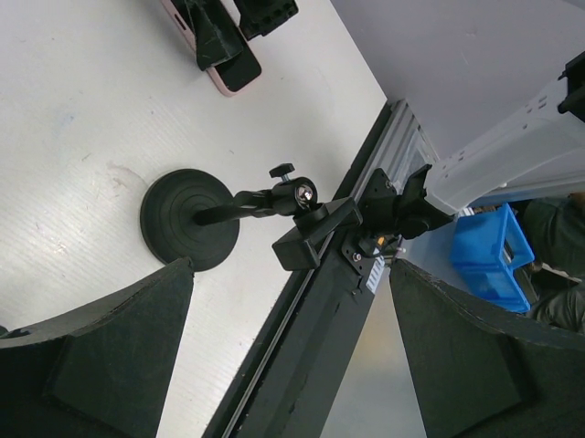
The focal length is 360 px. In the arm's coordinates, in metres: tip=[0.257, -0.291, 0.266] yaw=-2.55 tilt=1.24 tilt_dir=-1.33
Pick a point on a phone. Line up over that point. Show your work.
Phone: pixel (239, 72)
Spot straight below the gripper: (100, 283)
Offset right in the picture ≈ 0.121 m
Offset up in the picture ≈ 0.259 m
Picture right, in the arm's axes = (cos(yaw), sin(yaw)) = (cos(-2.55), sin(-2.55)) = (-0.830, -0.558)
Picture up, in the arm's axes = (-sin(yaw), cos(yaw)) = (0.558, -0.830)
Move = offset right · picture right + offset up · picture up = 0.121 · (-0.830, -0.558) + 0.259 · (0.558, -0.830) = (0.044, -0.282) m
Target = tip + move = (0.257, -0.291) + (0.044, -0.282) = (0.301, -0.573) m
Length of the move = √(0.044² + (-0.282)²) = 0.285 m
Lined up before moving (within 0.02 m)? 0.285 ≥ 0.02, so no
